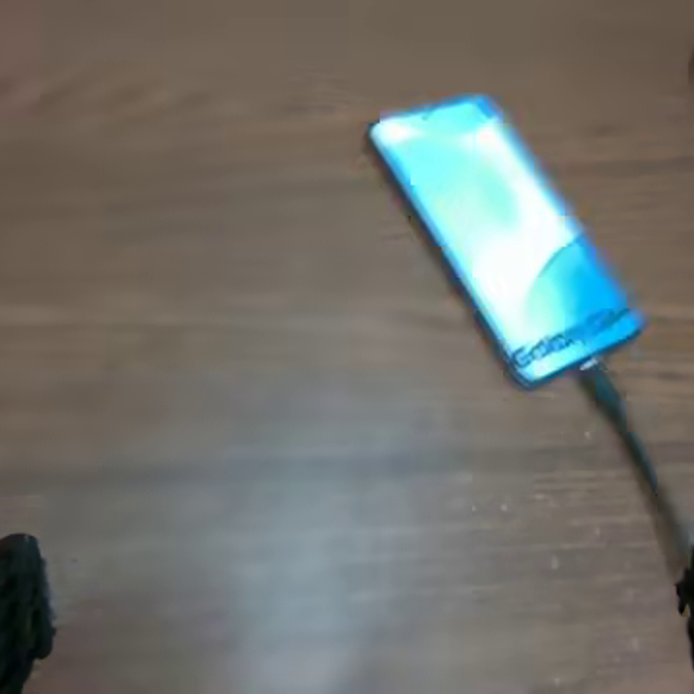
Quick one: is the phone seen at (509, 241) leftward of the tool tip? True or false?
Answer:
False.
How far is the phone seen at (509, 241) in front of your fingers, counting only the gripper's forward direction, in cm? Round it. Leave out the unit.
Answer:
23
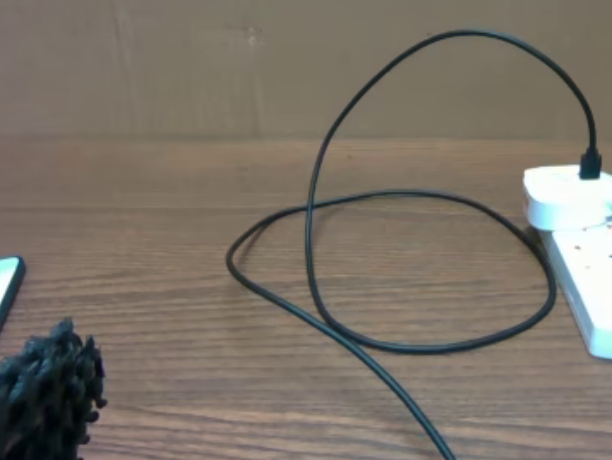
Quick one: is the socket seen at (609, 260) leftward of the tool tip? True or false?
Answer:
False.
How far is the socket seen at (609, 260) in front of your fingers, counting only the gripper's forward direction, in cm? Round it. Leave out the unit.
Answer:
25
